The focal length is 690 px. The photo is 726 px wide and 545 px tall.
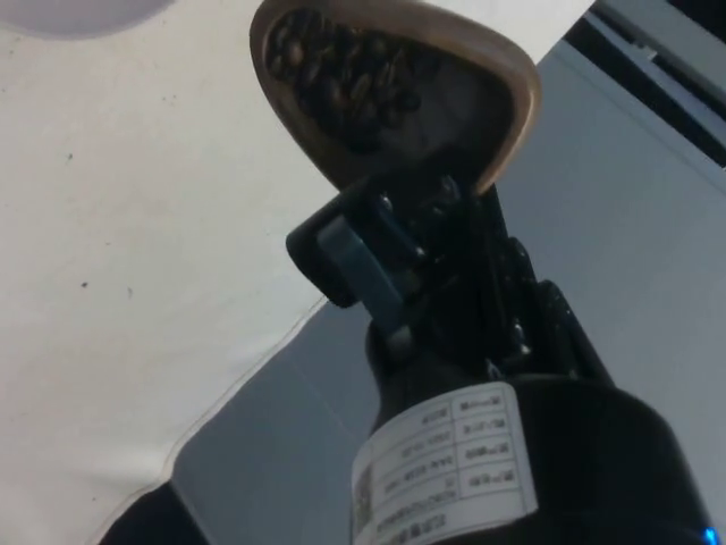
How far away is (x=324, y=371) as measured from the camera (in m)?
1.498

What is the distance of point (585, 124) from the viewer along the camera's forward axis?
1326 mm

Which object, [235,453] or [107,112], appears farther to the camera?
[235,453]

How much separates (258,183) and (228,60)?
0.121 meters

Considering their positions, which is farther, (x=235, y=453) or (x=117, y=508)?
(x=235, y=453)

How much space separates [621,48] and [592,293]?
49.1cm

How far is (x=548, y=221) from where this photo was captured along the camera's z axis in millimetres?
1349

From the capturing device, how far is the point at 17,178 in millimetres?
363

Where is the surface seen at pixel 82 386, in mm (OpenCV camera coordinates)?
(-227, 82, 558)

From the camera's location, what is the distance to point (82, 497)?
71.8cm

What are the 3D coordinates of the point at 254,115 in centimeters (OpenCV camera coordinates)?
(-7.1, -10.9, 44.7)

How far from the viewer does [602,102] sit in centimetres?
131.6

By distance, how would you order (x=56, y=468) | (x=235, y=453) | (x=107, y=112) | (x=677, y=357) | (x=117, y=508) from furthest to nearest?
(x=235, y=453) > (x=677, y=357) > (x=117, y=508) > (x=56, y=468) > (x=107, y=112)

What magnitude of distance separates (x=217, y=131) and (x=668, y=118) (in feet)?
3.666

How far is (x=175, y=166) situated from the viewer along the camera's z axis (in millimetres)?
434

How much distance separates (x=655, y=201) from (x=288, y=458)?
0.909m

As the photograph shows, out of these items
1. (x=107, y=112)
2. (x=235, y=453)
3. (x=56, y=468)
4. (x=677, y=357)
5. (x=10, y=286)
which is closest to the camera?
(x=107, y=112)

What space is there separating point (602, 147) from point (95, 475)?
1047 millimetres

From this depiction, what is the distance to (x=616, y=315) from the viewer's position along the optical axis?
1.294 m

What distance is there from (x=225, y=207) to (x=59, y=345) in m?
0.153

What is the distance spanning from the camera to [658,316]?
4.154 ft

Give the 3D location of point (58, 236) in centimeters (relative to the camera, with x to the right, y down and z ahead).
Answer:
(-18.3, -2.9, 41.5)
